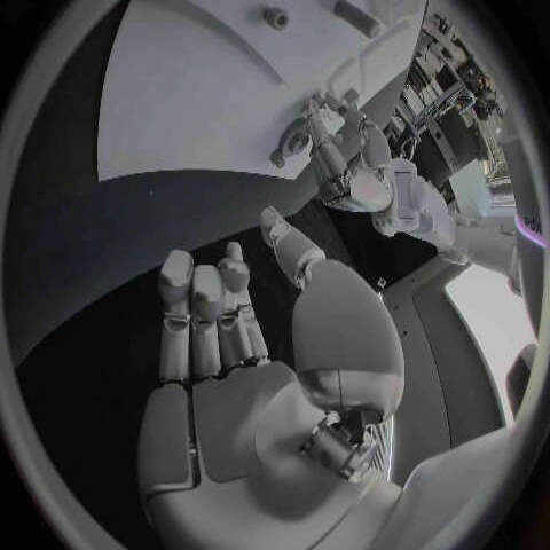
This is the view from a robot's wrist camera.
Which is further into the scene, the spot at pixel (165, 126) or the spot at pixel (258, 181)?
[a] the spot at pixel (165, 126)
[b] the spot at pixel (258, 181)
[b] the spot at pixel (258, 181)
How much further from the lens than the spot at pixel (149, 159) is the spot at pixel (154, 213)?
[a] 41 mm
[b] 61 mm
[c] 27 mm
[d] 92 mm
[b] 61 mm
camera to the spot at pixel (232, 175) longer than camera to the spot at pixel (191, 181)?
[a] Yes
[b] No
[a] Yes
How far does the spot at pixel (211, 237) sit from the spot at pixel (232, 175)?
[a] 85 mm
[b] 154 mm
[b] 154 mm
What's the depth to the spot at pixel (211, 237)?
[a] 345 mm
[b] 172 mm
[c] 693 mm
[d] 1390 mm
[a] 345 mm
